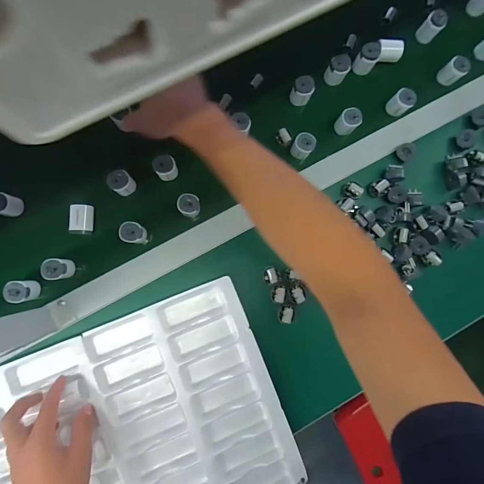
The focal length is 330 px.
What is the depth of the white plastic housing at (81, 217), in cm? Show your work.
Edge pixels: (81, 204), (81, 234)
Physical size ~ 4.4 cm
Size in pixels = 234 - 204 = 30 px
Depth = focal length * physical size / size in pixels = 330 * 4.4 / 30 = 48.4 cm
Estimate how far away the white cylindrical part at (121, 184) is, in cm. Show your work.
Edge pixels: (111, 172), (131, 194)
Physical size ~ 4.4 cm
Size in pixels = sqrt((131 - 111)**2 + (194 - 172)**2) = 30 px
Depth = focal length * physical size / size in pixels = 330 * 4.4 / 30 = 48.4 cm
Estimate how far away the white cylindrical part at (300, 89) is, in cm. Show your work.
Edge pixels: (308, 75), (295, 106)
Physical size ~ 5.3 cm
Size in pixels = sqrt((308 - 295)**2 + (106 - 75)**2) = 34 px
Depth = focal length * physical size / size in pixels = 330 * 5.3 / 34 = 51.4 cm
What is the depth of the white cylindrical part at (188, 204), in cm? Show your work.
Edge pixels: (188, 193), (188, 217)
Physical size ~ 3.6 cm
Size in pixels = 217 - 193 = 24 px
Depth = focal length * physical size / size in pixels = 330 * 3.6 / 24 = 49.5 cm
